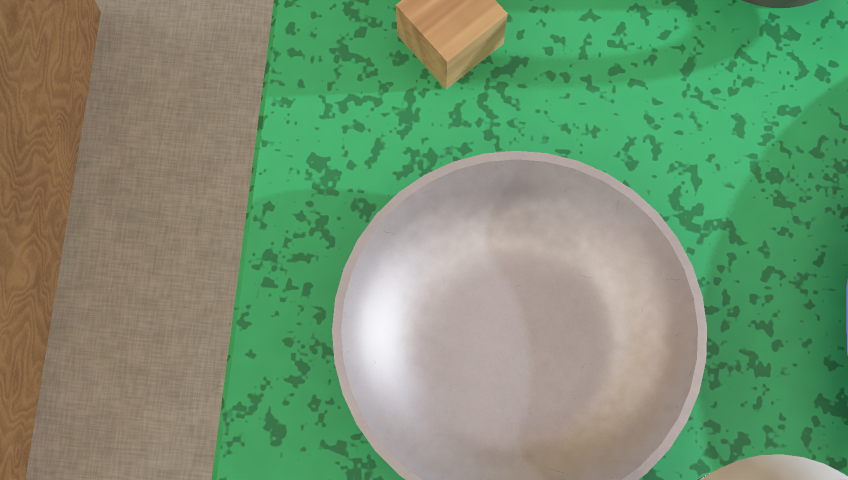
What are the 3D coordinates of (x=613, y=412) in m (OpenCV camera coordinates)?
(0.064, 0.058, 0.493)

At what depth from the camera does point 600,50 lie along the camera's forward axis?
534 mm

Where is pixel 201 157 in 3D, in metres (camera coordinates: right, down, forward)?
(-0.218, -0.081, 1.440)

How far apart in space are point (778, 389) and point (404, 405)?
0.13m

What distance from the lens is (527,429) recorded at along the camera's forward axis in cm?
49.5

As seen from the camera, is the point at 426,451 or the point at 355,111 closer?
the point at 426,451

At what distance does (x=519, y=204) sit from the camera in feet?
1.67

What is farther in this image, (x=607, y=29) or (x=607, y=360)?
(x=607, y=29)

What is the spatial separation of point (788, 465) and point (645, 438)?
13.3 cm

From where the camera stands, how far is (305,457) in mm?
497

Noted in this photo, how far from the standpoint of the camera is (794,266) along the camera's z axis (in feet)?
1.68

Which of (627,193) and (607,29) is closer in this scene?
(627,193)

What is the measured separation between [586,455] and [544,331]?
0.04 metres

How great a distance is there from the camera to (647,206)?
49.2 centimetres

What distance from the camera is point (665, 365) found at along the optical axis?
49.0 centimetres

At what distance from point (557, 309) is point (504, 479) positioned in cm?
6.2

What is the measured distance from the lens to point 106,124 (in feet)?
4.75
